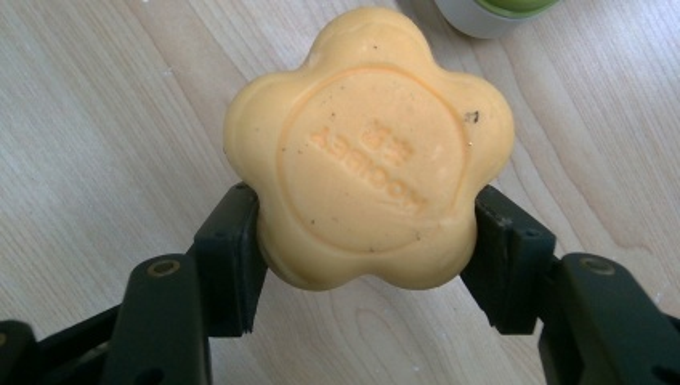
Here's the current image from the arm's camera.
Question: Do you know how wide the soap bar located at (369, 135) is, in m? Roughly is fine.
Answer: Close to 0.06 metres.

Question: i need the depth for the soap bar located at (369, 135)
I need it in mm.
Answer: Roughly 68 millimetres.

